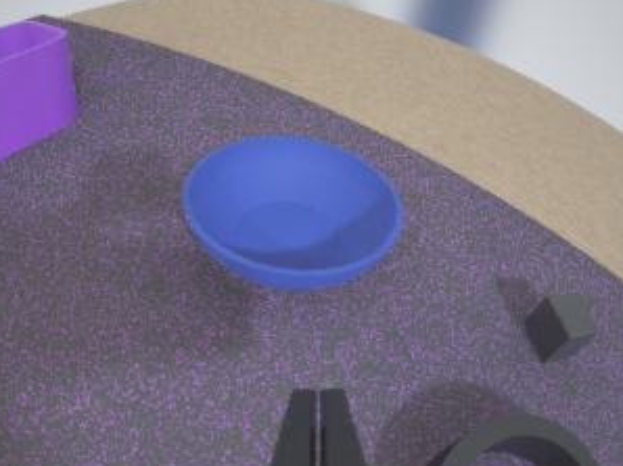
A string stretched from the bowl at (291, 212) to the cube at (561, 327) would measure 0.17 metres.
A string stretched from the spot at (611, 458) to the spot at (348, 99) would measure 2.12 metres.
A string stretched from the spot at (239, 47) to the spot at (410, 373) would measure 2.82 metres.
